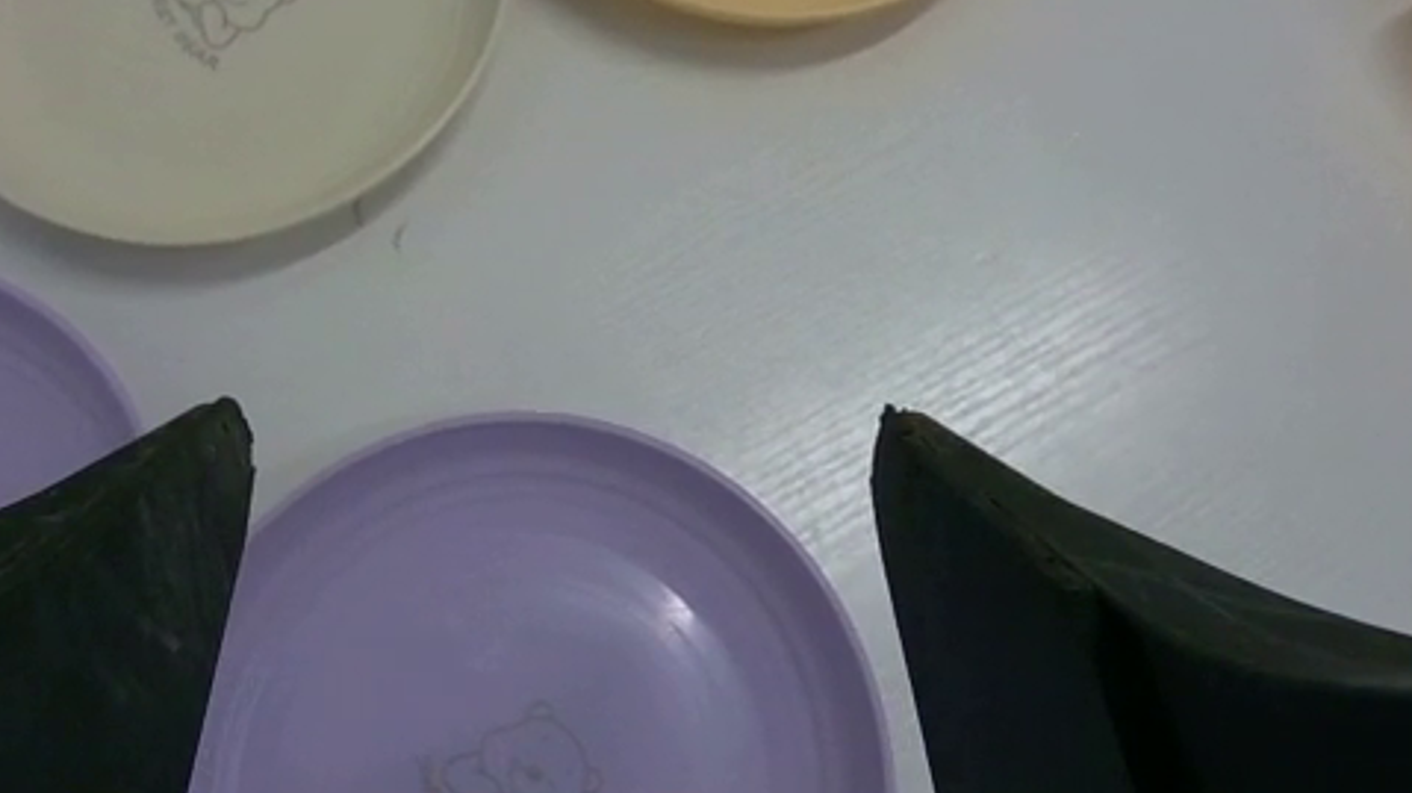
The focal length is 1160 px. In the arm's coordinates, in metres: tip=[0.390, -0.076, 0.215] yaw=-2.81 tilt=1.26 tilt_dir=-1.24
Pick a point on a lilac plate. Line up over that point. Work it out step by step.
Lilac plate: at (543, 738)
Going straight down, the gripper lands at: (589, 625)
Offset right in the picture ≈ -0.013 m
Offset up in the picture ≈ -0.031 m
Picture right, in the arm's axes = (cos(yaw), sin(yaw)) = (cos(-2.81), sin(-2.81)) = (-0.946, -0.326)
Picture up, in the arm's axes = (-sin(yaw), cos(yaw)) = (0.326, -0.946)
Move = offset right × picture right + offset up × picture up = -0.013 × (-0.946, -0.326) + (-0.031) × (0.326, -0.946) = (0.002, 0.034) m
Target = tip + move = (0.390, -0.076) + (0.002, 0.034) = (0.392, -0.042) m
Length of the move = √(0.002² + 0.034²) = 0.034 m
Lined up before the move (within 0.02 m)? 0.034 ≥ 0.02, so no
